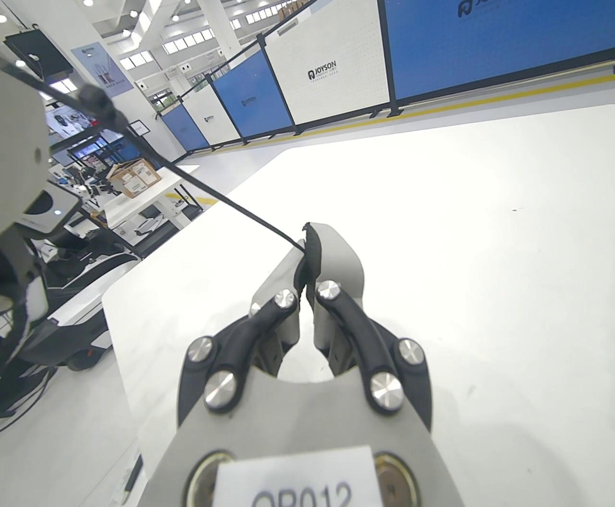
proximity winner the spot at (x=215, y=115) vs the spot at (x=393, y=412) ... the spot at (x=393, y=412)
line length the spot at (x=215, y=115) to the spot at (x=358, y=112) ... 246.5 cm
the spot at (x=358, y=112) camera distance ... 237.2 cm
less depth (the spot at (x=485, y=350) vs the spot at (x=94, y=60)) ... the spot at (x=485, y=350)
relative depth the spot at (x=64, y=423) wrt the spot at (x=412, y=284) ... 89.0 cm
distance from the spot at (x=412, y=284) to the spot at (x=64, y=423) ... 188.5 cm
